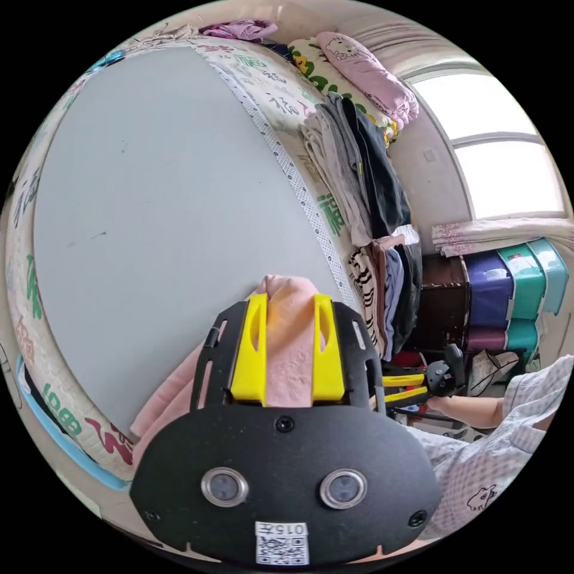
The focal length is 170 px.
Identify whichever of the grey mat at <161, 198> and the surface at <405, 277> lies farther from the camera. -> The surface at <405, 277>.
Is the separation between the surface at <329, 195> and the camera under 220 millimeters? -> Nope.
Judging by depth only, is the surface at <221, 284> nearer to the viewer than the surface at <265, 165>? -> Yep.
Which lies at the greater depth: the surface at <213, 242> or the surface at <350, 376>? -> The surface at <213, 242>.
How far away does the surface at <147, 368> sit from the point where this was shot? Give it in millimeters. -> 125 millimeters.
how far apart the surface at <405, 277> and the grey mat at <161, 198>
Give it in millimeters. -> 512 millimeters.
what's the real distance the surface at <213, 242> to the surface at <147, 368>
Give it in millimeters. -> 160 millimeters.
